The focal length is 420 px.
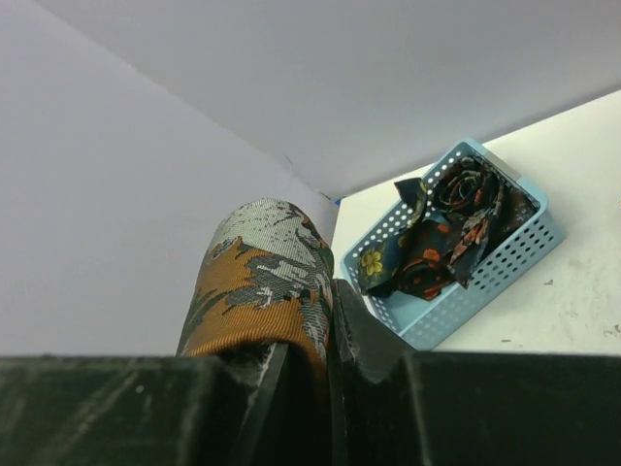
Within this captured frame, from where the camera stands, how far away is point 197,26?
664 mm

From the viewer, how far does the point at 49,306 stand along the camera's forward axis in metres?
0.576

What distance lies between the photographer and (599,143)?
56.0 cm

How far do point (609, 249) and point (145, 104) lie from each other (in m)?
0.722

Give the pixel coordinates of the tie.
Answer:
(261,282)

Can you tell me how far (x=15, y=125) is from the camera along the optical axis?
0.590 meters

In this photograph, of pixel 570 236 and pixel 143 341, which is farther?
pixel 143 341

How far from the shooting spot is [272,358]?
0.249 ft

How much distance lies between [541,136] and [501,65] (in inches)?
5.10

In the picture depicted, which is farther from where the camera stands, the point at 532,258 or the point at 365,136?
the point at 365,136

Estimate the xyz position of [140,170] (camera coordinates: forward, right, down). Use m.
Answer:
(0.695, -0.277, -0.102)

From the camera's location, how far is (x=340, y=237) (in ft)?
2.990

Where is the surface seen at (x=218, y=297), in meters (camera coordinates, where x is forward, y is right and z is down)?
(0.098, -0.021, 0.015)

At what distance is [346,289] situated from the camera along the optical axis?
124 mm

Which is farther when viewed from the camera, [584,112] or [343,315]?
[584,112]

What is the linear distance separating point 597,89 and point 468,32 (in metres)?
0.215

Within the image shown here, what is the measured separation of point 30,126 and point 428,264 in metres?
0.597

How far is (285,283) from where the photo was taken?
99mm
